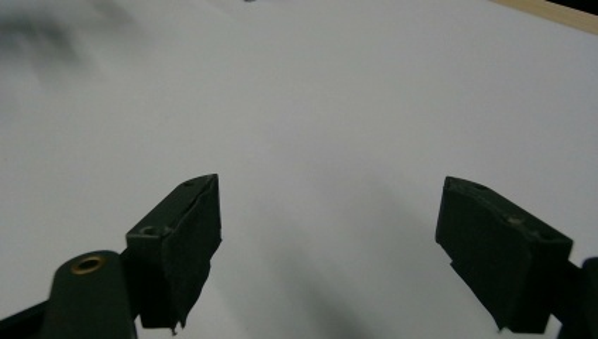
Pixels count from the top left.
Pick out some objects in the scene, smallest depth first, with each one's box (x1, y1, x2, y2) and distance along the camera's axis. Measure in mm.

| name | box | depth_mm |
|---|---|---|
| small dark object | [0, 175, 221, 339] | 83 |
| small dark object | [436, 178, 598, 339] | 89 |

